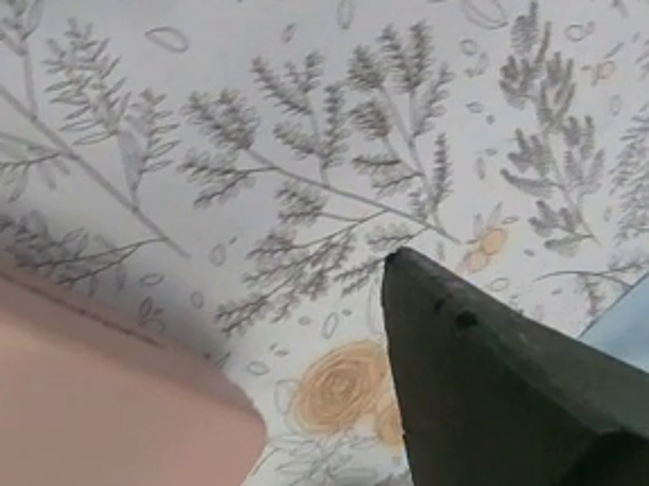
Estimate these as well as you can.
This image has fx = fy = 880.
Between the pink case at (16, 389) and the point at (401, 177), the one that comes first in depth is the pink case at (16, 389).
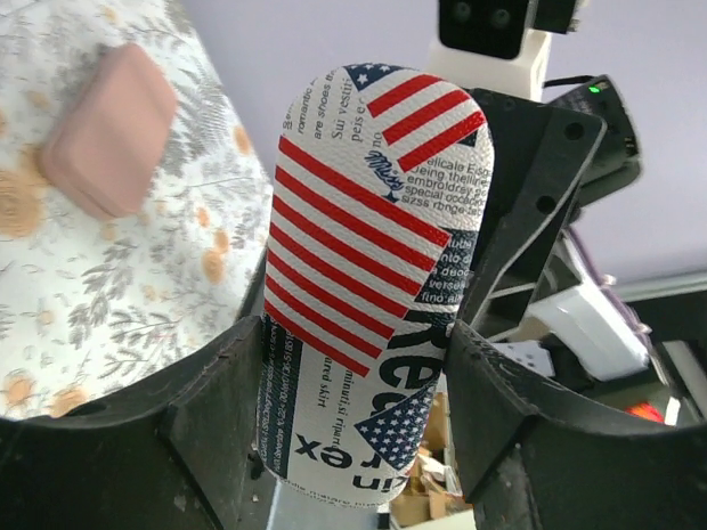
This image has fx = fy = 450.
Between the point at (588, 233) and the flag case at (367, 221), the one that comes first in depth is the flag case at (367, 221).
